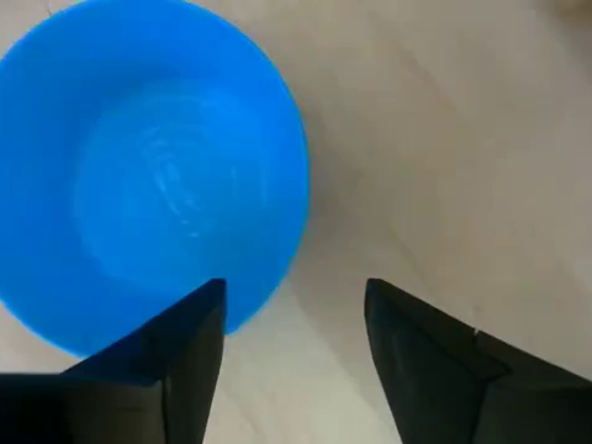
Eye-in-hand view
Query: What's the depth to the spot at pixel (529, 68) in mm?
Result: about 165 millimetres
Query: What's the depth to the spot at pixel (458, 297) in mm?
Result: about 167 millimetres
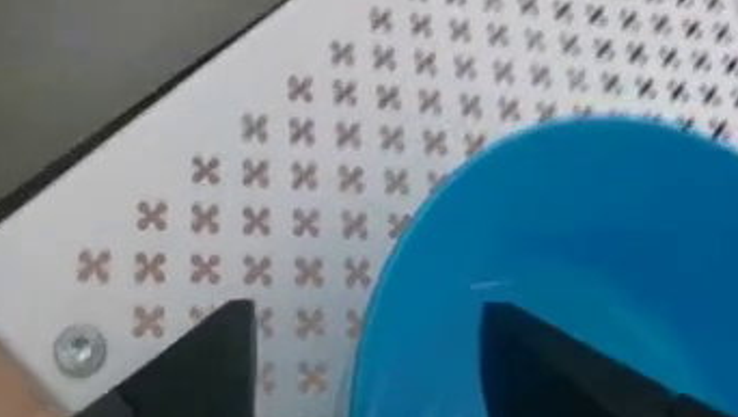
Query: What's the depth to the spot at pixel (201, 370) in mm?
Result: about 77 millimetres
Query: What's the depth to the spot at pixel (221, 1) in mm?
Result: about 1312 millimetres
